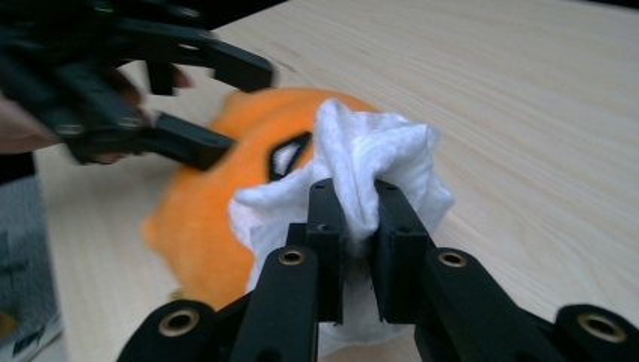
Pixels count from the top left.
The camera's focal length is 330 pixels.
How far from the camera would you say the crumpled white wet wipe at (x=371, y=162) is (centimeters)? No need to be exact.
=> I'd estimate 10cm.
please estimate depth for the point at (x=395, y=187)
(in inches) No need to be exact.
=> 4in.
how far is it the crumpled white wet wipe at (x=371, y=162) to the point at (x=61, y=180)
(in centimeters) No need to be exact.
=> 30cm or so.
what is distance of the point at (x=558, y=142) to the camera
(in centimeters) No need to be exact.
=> Depth: 24cm.
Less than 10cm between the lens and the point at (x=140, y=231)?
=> no
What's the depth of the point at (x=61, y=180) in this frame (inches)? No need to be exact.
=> That's 11in.
